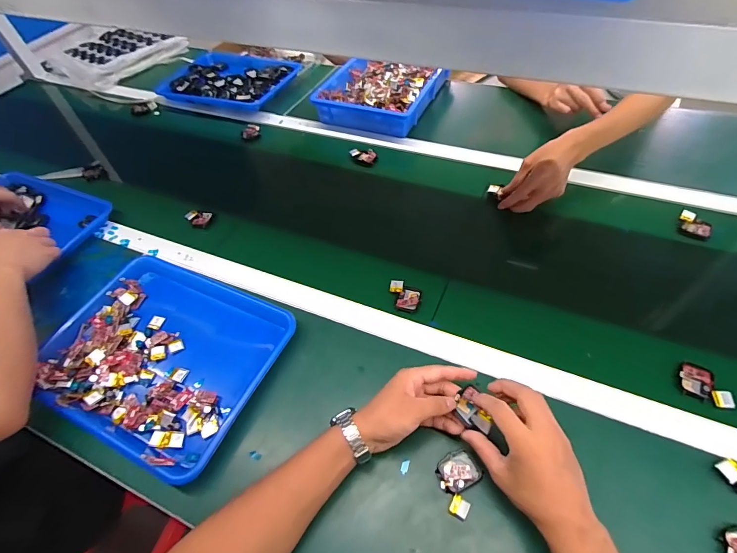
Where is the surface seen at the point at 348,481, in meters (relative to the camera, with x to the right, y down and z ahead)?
(-0.023, 0.238, 0.441)

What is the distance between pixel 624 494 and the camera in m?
0.43

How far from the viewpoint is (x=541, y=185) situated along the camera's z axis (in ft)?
2.08

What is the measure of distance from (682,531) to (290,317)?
20.14 inches

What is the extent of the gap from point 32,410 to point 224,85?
0.81 meters

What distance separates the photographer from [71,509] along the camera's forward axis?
0.59 metres

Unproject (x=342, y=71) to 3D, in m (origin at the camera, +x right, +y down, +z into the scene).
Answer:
(-0.062, -0.498, 0.932)

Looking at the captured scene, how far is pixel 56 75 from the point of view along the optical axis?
1142 mm

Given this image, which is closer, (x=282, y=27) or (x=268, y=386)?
(x=282, y=27)

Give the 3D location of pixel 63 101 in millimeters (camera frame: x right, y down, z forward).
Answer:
(-958, -549, 1222)

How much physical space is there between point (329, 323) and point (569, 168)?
48.1 cm

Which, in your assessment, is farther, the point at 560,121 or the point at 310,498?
the point at 560,121

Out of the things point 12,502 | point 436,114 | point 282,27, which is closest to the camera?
point 282,27

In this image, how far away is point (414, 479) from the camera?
43.3 centimetres

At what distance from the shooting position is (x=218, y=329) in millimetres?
565

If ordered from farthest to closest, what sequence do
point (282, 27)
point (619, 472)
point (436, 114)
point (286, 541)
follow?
point (436, 114) → point (619, 472) → point (286, 541) → point (282, 27)

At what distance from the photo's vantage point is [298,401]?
500 millimetres

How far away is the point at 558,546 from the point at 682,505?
7.17 inches

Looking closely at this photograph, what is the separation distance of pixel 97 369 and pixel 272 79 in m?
0.79

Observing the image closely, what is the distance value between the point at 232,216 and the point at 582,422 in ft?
2.20

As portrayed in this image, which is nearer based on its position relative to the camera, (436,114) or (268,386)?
(268,386)

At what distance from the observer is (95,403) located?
1.668ft

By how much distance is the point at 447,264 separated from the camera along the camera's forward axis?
0.86 m
